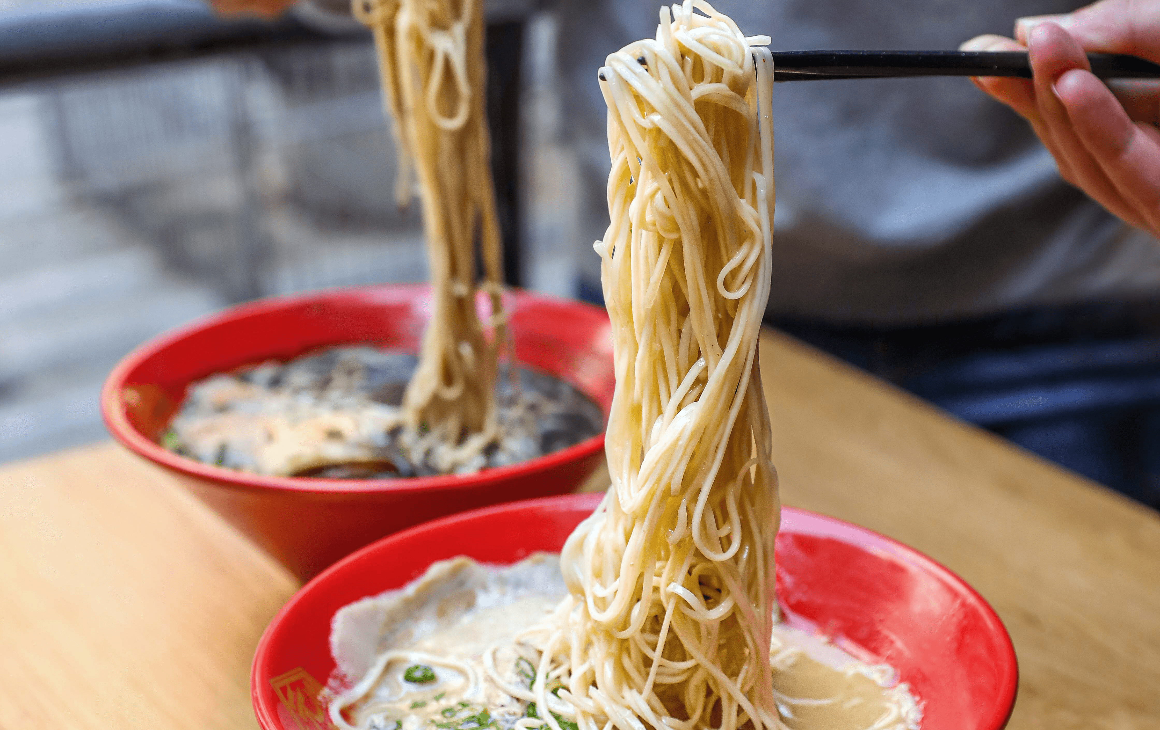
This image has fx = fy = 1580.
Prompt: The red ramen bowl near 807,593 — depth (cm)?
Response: The red ramen bowl near 807,593 sits about 50.0cm away.

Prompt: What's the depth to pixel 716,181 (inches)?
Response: It's 16.5in away.

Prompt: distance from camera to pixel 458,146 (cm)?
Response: Estimated at 58.0cm.

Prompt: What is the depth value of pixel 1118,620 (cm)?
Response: 55.5cm from the camera.

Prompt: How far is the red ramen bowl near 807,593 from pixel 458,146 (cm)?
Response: Looks like 20.8cm.

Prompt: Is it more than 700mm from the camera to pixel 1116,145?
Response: No.

